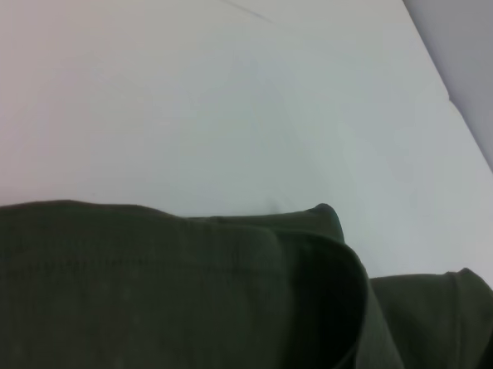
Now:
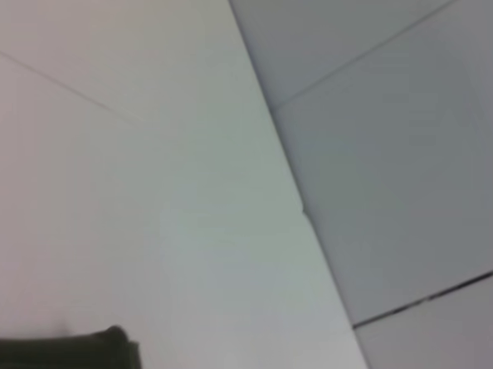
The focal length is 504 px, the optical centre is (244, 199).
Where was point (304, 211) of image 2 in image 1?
[450, 99]
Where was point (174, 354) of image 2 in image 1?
[356, 235]
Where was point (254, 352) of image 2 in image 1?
[422, 235]
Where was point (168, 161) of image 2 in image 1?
[319, 62]
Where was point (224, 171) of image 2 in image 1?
[369, 66]
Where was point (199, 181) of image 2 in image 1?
[349, 78]
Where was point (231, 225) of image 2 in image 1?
[383, 118]
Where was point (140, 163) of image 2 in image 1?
[298, 67]
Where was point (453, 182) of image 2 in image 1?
out of view
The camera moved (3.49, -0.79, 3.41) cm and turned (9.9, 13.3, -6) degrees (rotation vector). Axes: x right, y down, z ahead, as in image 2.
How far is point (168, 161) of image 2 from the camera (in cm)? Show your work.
In image 1: (319, 62)
Lens distortion: small
With the camera's turn undone = (319, 62) rotated by (-9.9, -13.3, 6) degrees = (210, 155)
Parallax in x = 210 - 168 = 42 px
Pixels from centre = 210 - 244 = -34 px
Depth = (focal length × move right - pixels from centre × move ahead) / parallax = (504 × 3.49 - (-34) × 3.41) / 42 = (1758.96 - (-115.94)) / 42 = 1874.9 / 42 = 44.6 cm
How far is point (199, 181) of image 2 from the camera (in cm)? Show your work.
In image 1: (349, 78)
Lens distortion: small
With the camera's turn undone = (349, 78) rotated by (-9.9, -13.3, 6) degrees = (236, 174)
Parallax in x = 236 - 199 = 37 px
Pixels from centre = 236 - 244 = -8 px
Depth = (focal length × move right - pixels from centre × move ahead) / parallax = (504 × 3.49 - (-8) × 3.41) / 37 = (1758.96 - (-27.28)) / 37 = 1786.24 / 37 = 48.3 cm
